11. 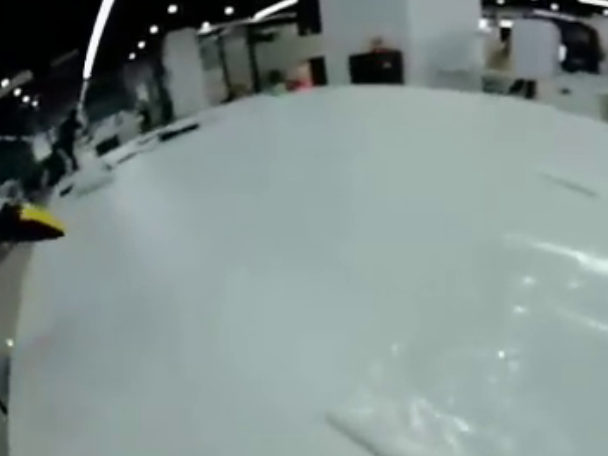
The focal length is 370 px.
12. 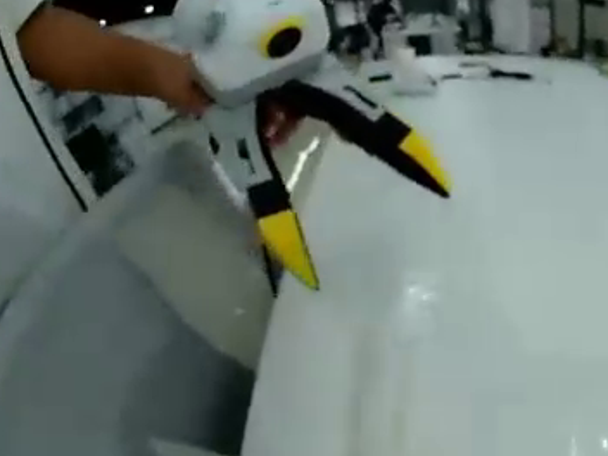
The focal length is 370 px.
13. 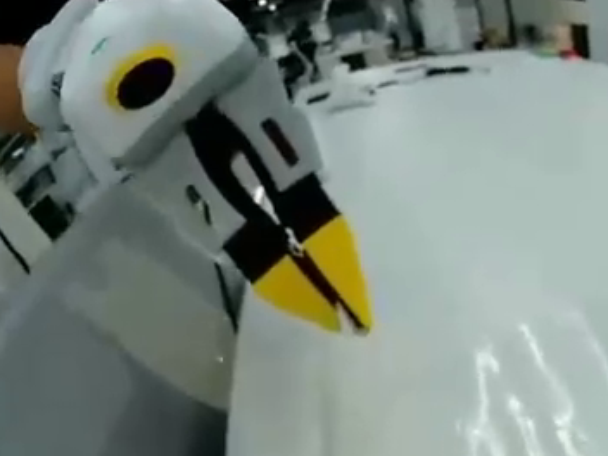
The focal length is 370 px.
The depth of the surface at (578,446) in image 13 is twelve centimetres.
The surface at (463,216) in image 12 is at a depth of thirty-six centimetres.
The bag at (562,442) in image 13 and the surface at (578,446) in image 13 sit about one centimetre from each other.
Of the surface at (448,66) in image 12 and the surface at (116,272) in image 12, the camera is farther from the surface at (448,66) in image 12.
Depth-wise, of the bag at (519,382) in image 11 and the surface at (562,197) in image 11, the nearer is the bag at (519,382) in image 11.
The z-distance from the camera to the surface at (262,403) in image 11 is seventeen centimetres.
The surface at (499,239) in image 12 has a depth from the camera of thirty-two centimetres.
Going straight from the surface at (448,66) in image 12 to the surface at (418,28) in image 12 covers four hundred centimetres.
